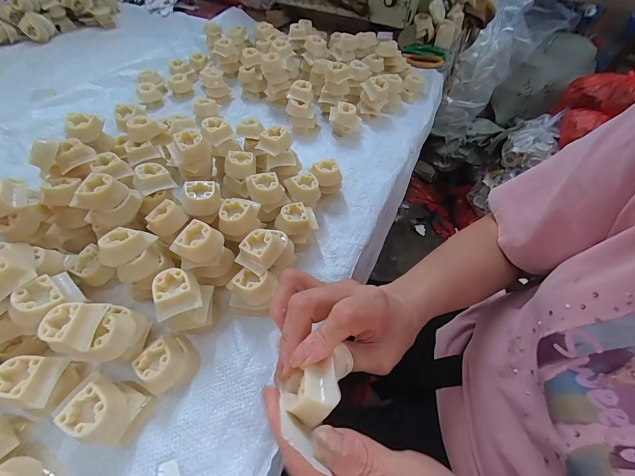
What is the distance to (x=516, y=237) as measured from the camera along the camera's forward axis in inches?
10.85

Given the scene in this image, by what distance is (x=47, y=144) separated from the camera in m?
0.30

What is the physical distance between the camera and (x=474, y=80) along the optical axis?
3.653 ft

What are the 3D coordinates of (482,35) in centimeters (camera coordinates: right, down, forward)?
(61.6, -75.7, 106.1)

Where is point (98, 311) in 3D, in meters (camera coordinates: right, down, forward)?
(-0.179, 0.060, 0.233)

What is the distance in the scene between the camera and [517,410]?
0.23 meters

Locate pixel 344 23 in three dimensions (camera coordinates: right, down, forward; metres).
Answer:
(0.072, -0.573, 0.759)

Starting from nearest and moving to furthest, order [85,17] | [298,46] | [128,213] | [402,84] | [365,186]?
[128,213], [365,186], [402,84], [298,46], [85,17]

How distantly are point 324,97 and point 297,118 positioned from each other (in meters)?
0.07

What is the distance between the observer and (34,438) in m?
0.23

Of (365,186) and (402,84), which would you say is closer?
(365,186)

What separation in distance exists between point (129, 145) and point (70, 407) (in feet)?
0.98

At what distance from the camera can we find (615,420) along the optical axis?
0.574 ft

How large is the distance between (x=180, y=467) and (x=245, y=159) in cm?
31.3

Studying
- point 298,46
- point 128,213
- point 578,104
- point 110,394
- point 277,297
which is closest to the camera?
point 277,297

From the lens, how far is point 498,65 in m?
1.13

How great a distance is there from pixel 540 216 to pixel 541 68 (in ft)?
4.75

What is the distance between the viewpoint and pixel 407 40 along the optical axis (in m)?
0.73

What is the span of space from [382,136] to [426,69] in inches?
11.85

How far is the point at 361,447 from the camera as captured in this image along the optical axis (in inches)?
5.54

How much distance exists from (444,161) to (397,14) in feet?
2.56

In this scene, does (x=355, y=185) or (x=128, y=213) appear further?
(x=355, y=185)
